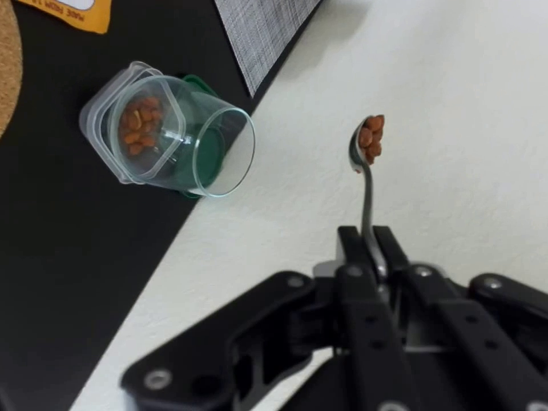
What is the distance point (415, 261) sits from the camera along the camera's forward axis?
0.416 metres

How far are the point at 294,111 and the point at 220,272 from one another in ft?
0.774

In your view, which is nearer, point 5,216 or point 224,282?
point 5,216

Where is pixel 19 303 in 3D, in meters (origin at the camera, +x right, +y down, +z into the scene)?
(-0.203, 0.078, 0.340)

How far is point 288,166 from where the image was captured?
51.5 centimetres

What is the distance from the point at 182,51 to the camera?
1.383 feet

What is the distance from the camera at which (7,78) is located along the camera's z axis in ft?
0.908

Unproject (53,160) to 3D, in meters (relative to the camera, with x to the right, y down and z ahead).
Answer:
(-0.171, -0.035, 0.331)

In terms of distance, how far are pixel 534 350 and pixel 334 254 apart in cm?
33.5

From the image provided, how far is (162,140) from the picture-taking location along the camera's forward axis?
38.0cm

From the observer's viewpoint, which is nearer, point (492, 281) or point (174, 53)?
point (492, 281)

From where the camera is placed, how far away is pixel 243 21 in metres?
0.492

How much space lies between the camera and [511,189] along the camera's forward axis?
42.8 cm

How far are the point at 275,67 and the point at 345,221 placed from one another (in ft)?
0.858

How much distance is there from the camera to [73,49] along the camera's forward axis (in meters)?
0.320

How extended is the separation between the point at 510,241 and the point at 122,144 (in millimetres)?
369

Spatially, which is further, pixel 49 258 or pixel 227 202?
pixel 227 202

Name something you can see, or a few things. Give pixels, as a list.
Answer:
- loaded spoon [367, 196]
- glass cup [180, 137]
